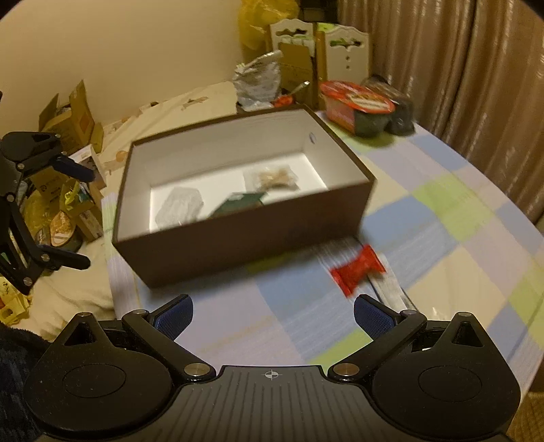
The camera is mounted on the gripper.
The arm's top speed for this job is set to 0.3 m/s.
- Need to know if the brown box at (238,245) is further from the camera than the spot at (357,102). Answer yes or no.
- no
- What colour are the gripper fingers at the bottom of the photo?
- They are black.
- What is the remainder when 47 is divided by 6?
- The remainder is 5.
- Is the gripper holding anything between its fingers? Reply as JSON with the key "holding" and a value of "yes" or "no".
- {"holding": "no"}
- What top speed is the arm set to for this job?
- The arm's top speed is set to 0.3 m/s.
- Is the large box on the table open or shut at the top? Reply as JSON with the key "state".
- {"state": "open"}
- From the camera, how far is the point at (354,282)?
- 0.333 m
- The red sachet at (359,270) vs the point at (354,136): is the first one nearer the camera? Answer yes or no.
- yes
